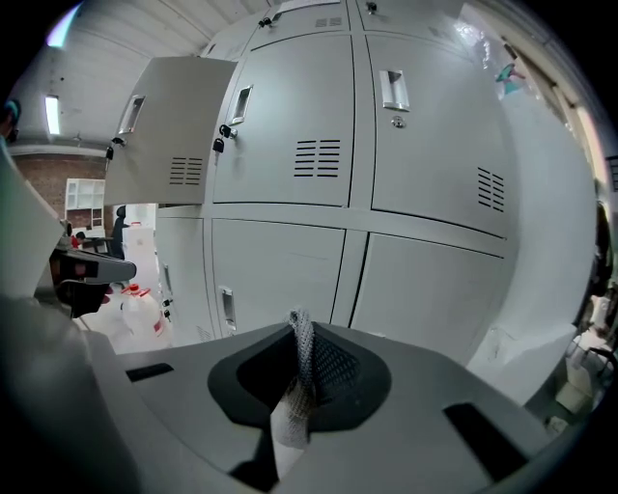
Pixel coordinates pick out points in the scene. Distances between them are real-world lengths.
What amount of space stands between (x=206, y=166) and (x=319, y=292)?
0.345 metres

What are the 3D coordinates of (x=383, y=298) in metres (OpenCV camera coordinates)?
(0.111, 0.073, 0.195)

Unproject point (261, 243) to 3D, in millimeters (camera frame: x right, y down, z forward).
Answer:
(-80, -9, 243)

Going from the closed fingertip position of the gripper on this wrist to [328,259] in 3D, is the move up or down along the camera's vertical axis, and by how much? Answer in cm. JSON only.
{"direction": "up", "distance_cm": 3.7}

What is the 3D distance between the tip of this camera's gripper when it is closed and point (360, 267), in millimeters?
132

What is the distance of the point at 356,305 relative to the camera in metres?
0.209

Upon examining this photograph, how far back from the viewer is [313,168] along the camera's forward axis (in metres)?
0.203

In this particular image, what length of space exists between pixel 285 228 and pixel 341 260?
100 mm

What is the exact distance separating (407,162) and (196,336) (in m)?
0.671

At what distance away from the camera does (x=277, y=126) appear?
20.6 centimetres

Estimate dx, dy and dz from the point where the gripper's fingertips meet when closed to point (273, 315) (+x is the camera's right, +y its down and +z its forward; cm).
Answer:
(-5.8, 7.5, 15.2)

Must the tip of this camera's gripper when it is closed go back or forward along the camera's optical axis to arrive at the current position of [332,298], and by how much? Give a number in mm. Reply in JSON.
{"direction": "forward", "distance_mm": 117}

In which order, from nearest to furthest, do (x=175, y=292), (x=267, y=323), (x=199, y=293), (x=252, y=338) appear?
(x=252, y=338)
(x=267, y=323)
(x=199, y=293)
(x=175, y=292)

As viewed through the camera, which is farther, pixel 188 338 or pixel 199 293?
pixel 188 338

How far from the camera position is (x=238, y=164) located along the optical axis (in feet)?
0.768

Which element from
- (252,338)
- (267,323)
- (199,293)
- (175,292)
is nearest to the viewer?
(252,338)

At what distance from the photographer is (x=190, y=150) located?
0.228 m

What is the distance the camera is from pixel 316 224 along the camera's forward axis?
0.214 m

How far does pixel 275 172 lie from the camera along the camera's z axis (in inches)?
8.60

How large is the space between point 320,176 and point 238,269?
0.220 meters

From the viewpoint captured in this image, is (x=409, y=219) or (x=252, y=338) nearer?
(x=252, y=338)

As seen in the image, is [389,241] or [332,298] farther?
[332,298]

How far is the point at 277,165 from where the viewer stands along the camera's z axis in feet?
0.709

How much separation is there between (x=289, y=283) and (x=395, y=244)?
0.569ft

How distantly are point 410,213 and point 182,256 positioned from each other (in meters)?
0.499

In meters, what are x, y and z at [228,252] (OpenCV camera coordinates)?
(-0.156, 0.007, 0.266)

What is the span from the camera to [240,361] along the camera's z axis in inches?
2.03
